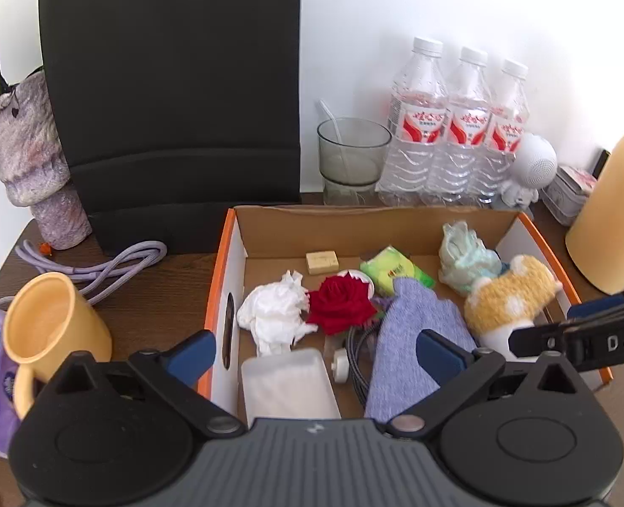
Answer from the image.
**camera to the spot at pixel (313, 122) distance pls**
37.5 centimetres

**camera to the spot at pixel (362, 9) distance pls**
27.0 centimetres

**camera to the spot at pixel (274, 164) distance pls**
28.6 centimetres

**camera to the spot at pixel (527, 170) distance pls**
35.9 centimetres

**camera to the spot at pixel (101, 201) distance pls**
29.7 centimetres

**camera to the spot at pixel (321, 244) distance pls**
33.6 centimetres

